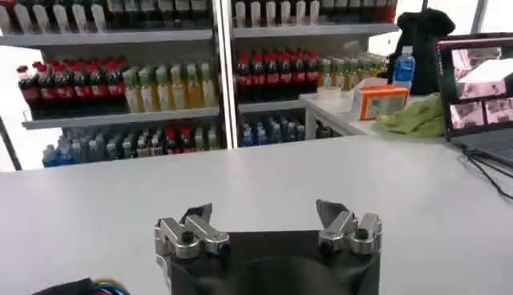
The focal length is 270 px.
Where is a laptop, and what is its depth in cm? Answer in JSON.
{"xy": [474, 59], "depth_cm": 63.8}
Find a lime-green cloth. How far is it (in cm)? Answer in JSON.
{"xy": [418, 121], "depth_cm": 67.9}
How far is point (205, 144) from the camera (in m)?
1.407
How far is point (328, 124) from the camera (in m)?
1.018
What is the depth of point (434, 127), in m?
0.667
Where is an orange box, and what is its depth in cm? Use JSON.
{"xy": [380, 99], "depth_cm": 80.3}
